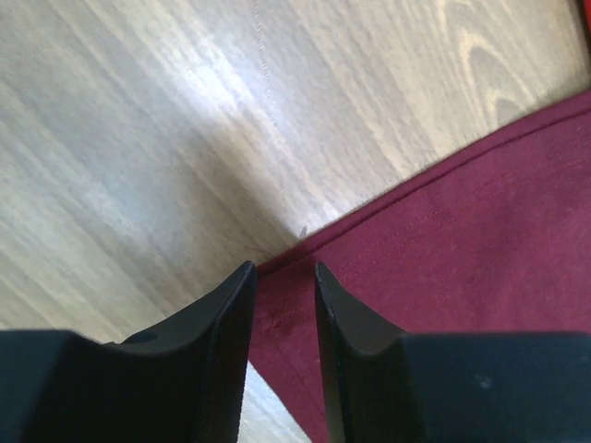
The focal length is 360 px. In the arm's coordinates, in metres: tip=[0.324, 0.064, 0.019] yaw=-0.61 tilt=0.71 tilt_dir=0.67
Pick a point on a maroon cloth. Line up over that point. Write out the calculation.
Maroon cloth: at (476, 245)
Going straight down, the gripper lands at: (279, 267)
Error right in the image ≈ 0.096 m
Error up in the image ≈ 0.004 m
Image right, in the arm's axes = (cos(yaw), sin(yaw)) = (cos(-0.61), sin(-0.61)) = (0.820, -0.573)
Image up, in the arm's axes = (-sin(yaw), cos(yaw)) = (0.573, 0.820)
Move = error right * image right + error up * image up = 0.096 * (0.820, -0.573) + 0.004 * (0.573, 0.820) = (0.081, -0.052) m
Target = tip + move = (0.324, 0.064) + (0.081, -0.052) = (0.405, 0.012) m
Length of the move = sqrt(0.081^2 + (-0.052)^2) = 0.096 m
Lined up before the move (within 0.02 m)? 0.096 >= 0.02, so no
